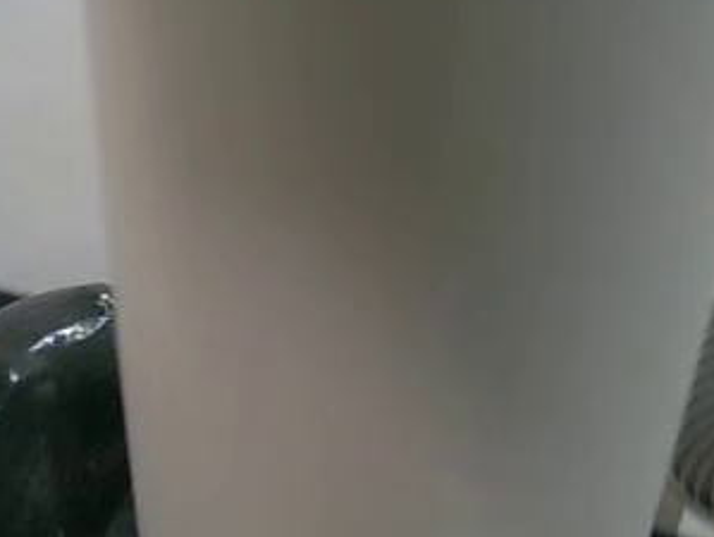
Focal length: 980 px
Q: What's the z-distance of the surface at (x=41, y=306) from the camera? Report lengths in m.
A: 0.082 metres
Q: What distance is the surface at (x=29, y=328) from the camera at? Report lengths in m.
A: 0.077 metres
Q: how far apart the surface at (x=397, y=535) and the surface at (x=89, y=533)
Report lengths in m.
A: 0.027 metres
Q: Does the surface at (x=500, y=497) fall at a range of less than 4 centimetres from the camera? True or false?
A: false
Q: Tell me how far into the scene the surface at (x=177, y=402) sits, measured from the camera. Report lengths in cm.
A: 6.3 centimetres
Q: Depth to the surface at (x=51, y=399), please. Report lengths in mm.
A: 72 millimetres
